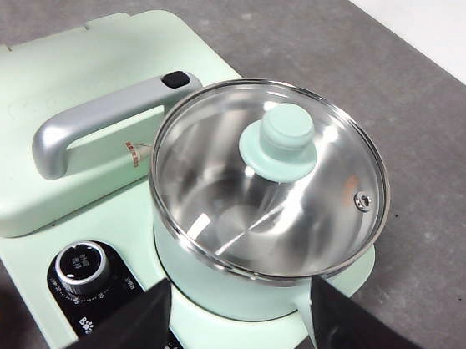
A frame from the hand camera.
Along the gripper's axis, how far is the lid at (270, 181) ahead of the jaws? Give it in centimetres.
Answer: 12.4 centimeters
sideways move needed to align with the lid at (270, 181)? Give it in centimetres.
Answer: right: 1.8 centimeters
